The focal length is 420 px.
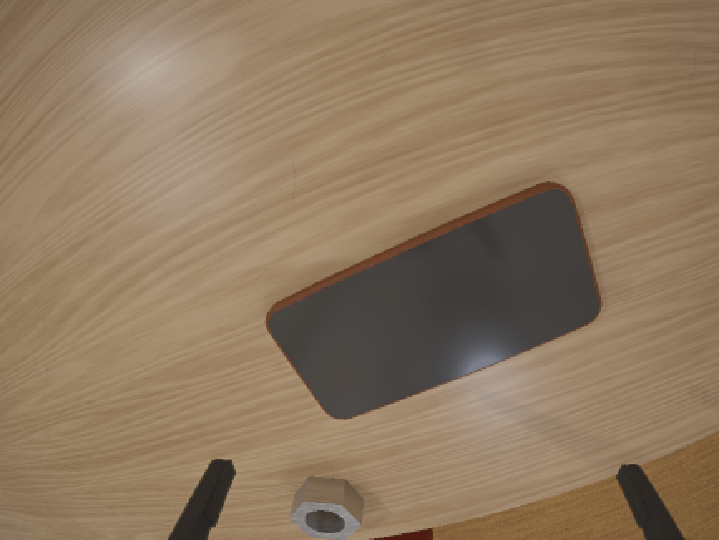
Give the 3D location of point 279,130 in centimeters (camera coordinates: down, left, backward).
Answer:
(-5.6, 3.2, -15.9)

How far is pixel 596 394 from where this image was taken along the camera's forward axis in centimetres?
18.8

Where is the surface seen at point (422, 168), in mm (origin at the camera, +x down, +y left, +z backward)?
(-40, -24, -159)

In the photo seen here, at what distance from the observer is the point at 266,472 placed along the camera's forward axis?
22.8 cm

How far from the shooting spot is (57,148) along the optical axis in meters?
0.167

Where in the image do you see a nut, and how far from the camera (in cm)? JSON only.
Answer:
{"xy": [329, 499], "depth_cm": 20.8}

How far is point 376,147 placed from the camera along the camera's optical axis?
0.158 m

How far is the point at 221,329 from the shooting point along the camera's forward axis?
19.3 cm

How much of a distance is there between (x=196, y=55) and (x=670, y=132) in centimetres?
20.2

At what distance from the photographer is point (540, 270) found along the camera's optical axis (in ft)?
0.525

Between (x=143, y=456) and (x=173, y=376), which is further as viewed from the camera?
(x=143, y=456)

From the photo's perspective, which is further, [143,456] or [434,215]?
[143,456]

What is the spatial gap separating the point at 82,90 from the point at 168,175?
0.067 m

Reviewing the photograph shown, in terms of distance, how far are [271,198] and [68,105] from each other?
0.119 meters

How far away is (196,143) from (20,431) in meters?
0.297

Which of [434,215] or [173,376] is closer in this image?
[434,215]

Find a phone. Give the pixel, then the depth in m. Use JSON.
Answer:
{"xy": [442, 304], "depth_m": 0.170}

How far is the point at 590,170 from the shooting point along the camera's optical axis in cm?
15.1

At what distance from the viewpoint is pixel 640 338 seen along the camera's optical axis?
175 mm
